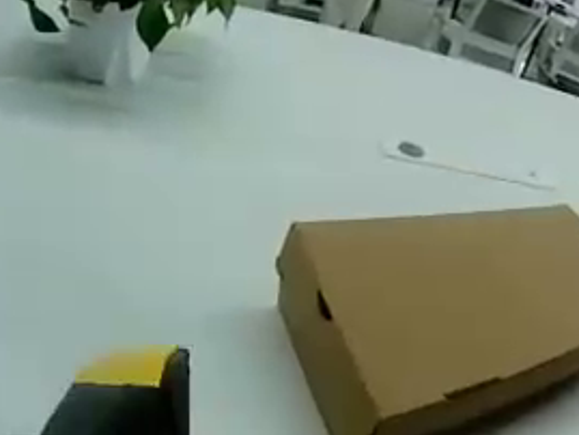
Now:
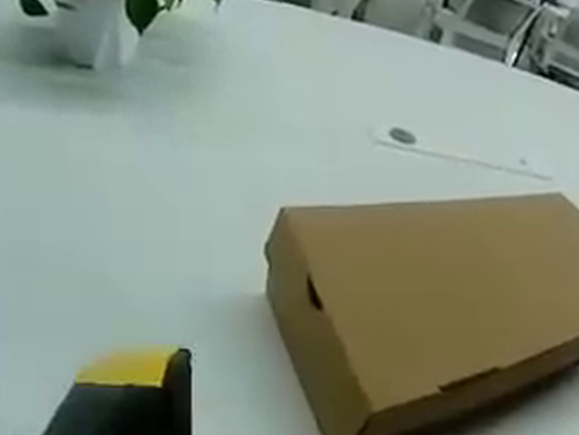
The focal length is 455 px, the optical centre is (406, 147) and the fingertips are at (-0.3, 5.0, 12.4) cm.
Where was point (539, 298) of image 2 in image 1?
[544, 309]
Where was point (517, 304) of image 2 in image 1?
[522, 315]
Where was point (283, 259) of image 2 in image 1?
[294, 273]
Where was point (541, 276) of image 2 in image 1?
[545, 287]
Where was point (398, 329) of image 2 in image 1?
[405, 339]
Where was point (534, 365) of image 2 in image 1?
[537, 375]
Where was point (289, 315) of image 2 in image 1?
[301, 327]
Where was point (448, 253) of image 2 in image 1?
[455, 265]
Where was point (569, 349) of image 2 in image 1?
[572, 359]
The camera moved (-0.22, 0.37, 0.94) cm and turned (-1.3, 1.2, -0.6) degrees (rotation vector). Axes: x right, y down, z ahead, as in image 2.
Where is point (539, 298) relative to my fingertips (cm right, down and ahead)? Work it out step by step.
Match in image 1: (544, 309)
Lens distortion: too large to triangulate
Depth by eye ≈ 30.0 cm
Right of the camera ≈ 9.4 cm
Down from the camera ≈ 10.7 cm
From the fingertips = (right, down, depth) - fingertips = (9.4, 10.7, 30.0) - (-0.3, 5.0, 12.4) = (9.7, 5.7, 17.6) cm
Between the fingers? no
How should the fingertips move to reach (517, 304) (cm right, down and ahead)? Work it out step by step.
Match in image 1: (522, 315)
Lens distortion: too large to triangulate
Depth by eye ≈ 28.8 cm
Right of the camera ≈ 7.5 cm
Down from the camera ≈ 10.6 cm
From the fingertips = (right, down, depth) - fingertips = (7.5, 10.6, 28.8) - (-0.3, 5.0, 12.4) = (7.8, 5.6, 16.4) cm
Between the fingers? no
